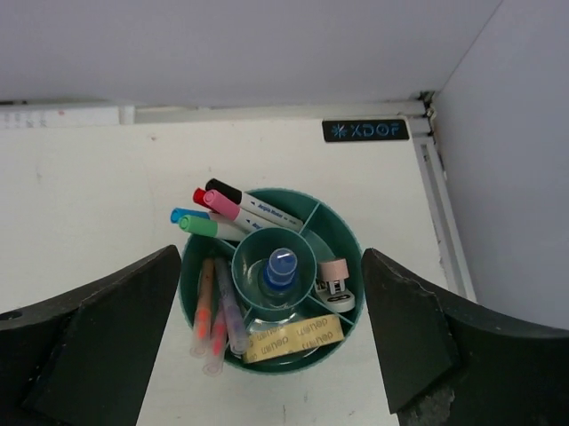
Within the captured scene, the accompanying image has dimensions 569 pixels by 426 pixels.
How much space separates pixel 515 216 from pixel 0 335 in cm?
41.6

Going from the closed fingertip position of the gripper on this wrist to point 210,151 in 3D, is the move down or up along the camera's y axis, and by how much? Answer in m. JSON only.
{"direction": "up", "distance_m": 0.097}

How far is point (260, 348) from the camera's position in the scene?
239 millimetres

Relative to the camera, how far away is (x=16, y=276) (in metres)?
0.353

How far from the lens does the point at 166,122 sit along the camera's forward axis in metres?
0.444

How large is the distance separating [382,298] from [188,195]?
31.5 centimetres

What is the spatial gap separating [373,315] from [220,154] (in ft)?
1.071

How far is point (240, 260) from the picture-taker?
0.853 feet

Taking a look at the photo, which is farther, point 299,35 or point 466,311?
point 299,35

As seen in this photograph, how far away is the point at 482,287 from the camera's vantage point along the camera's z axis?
1.343 ft

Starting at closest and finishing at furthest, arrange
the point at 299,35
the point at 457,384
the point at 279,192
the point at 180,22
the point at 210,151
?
the point at 457,384 < the point at 279,192 < the point at 180,22 < the point at 299,35 < the point at 210,151

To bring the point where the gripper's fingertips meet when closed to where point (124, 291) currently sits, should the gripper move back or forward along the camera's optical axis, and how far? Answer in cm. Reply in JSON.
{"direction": "back", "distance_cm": 5.0}

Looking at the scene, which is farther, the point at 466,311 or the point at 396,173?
the point at 396,173

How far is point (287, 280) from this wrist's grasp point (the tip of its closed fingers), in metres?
0.092

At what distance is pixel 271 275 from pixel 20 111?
1.378 ft

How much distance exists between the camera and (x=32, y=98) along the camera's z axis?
43.5 centimetres

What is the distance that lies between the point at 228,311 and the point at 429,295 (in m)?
0.194

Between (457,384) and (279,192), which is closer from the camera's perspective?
(457,384)

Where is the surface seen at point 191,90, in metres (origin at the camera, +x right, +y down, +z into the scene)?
(-0.119, -0.163, 0.441)

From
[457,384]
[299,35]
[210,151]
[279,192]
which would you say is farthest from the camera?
[210,151]

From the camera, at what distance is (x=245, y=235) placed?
0.934 ft

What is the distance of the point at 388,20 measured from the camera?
1.204 feet

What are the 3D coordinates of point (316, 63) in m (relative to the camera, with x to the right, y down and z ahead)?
(0.037, -0.186, 0.415)

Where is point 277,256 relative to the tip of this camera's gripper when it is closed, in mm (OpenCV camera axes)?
(2, 9, 81)

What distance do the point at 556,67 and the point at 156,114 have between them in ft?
1.418

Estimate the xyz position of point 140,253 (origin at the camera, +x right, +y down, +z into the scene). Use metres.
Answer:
(-0.154, 0.038, 0.370)

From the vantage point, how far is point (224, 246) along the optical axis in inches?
11.41
